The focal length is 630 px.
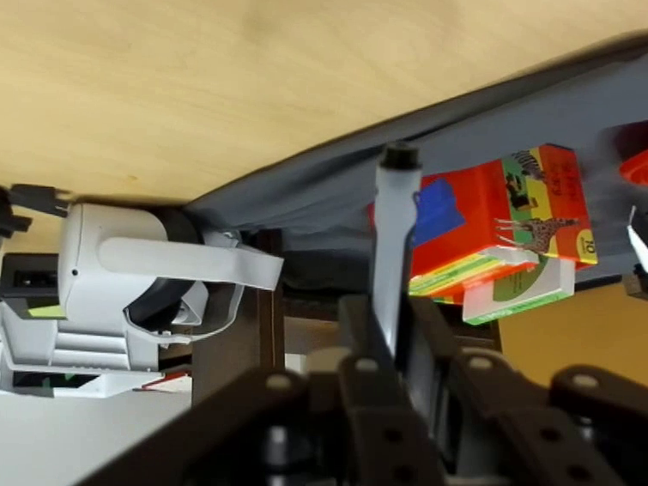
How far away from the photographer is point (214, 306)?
0.625 meters

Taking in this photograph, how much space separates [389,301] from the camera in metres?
0.155

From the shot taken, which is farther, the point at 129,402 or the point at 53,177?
the point at 129,402

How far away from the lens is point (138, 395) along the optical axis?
185.6cm

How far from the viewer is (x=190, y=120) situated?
0.447m

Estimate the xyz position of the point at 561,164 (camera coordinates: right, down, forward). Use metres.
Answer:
(0.181, -0.060, 0.505)

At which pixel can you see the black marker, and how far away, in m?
(392, 240), 0.154 m

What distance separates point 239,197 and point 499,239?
0.222 meters

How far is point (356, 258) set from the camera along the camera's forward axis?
740mm

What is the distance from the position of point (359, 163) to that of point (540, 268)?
0.515 feet

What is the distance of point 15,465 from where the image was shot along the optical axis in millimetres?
1605

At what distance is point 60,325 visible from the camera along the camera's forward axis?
128.8 centimetres

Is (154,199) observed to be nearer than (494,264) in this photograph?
No

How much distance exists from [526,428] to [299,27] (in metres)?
0.309

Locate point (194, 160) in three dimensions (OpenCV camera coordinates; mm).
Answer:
(-105, -66, 505)

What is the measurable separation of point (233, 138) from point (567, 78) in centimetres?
23.2

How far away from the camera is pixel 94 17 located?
1.126 ft

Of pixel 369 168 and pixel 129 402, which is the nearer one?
pixel 369 168
